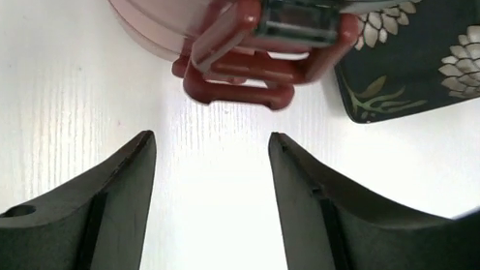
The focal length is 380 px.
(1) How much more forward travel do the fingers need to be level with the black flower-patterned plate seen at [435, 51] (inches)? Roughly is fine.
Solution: about 7 in
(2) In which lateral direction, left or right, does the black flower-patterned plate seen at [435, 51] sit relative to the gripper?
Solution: right
